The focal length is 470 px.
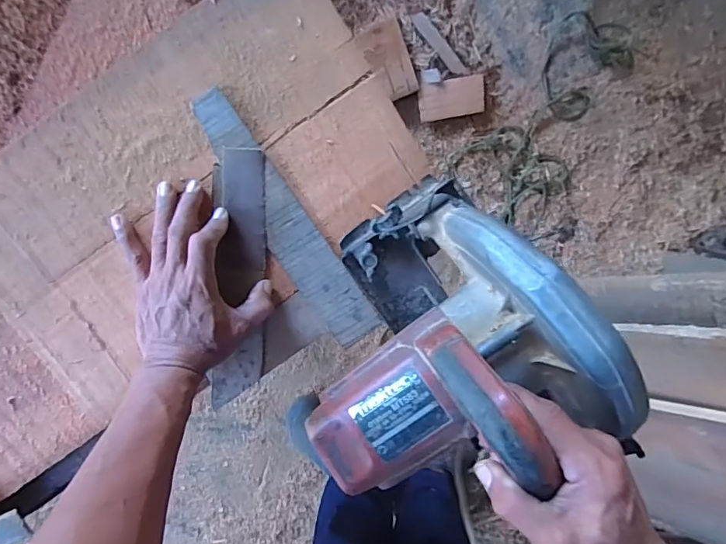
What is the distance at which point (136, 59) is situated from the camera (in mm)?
403

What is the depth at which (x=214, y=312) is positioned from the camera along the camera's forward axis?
0.39m

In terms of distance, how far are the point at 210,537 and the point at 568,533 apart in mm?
1000

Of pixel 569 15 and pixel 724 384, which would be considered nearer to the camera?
pixel 724 384

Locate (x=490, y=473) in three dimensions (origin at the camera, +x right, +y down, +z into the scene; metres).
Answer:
(0.080, 0.129, 0.309)

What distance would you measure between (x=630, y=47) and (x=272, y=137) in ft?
2.73

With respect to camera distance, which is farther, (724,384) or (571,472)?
(724,384)

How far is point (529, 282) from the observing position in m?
0.32

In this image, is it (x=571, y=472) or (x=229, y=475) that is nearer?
(x=571, y=472)

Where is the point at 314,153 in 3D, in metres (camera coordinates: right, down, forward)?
(-0.047, -0.109, 0.435)

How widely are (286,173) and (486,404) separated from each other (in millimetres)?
268

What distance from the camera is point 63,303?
1.375 feet

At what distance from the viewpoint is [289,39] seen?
1.377ft

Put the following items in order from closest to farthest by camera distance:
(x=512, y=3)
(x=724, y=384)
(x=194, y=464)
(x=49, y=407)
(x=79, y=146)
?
(x=79, y=146), (x=49, y=407), (x=724, y=384), (x=512, y=3), (x=194, y=464)

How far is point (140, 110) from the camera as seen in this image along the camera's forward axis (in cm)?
40.7

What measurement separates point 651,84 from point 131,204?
0.98 metres

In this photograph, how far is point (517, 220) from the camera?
38.25 inches

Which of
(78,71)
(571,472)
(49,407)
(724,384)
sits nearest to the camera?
(571,472)

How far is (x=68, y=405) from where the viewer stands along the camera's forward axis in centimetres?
45.8

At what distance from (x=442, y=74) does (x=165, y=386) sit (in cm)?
78.3

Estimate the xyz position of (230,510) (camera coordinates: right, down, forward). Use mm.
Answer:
(-302, 537, 1039)

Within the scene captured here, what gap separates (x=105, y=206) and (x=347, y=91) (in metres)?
0.24

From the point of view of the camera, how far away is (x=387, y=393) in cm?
35.8
